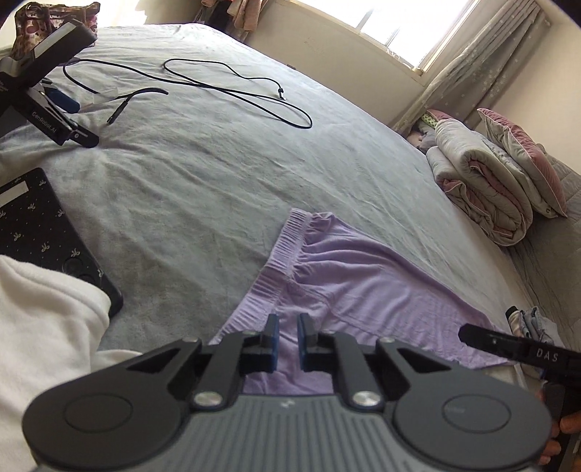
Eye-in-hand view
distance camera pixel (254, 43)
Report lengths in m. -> 1.833
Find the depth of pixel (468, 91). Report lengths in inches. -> 64.8
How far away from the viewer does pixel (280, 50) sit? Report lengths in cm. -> 186.0
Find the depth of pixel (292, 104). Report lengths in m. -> 0.636
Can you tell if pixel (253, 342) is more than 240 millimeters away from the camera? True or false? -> false
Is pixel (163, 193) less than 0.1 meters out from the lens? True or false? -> false
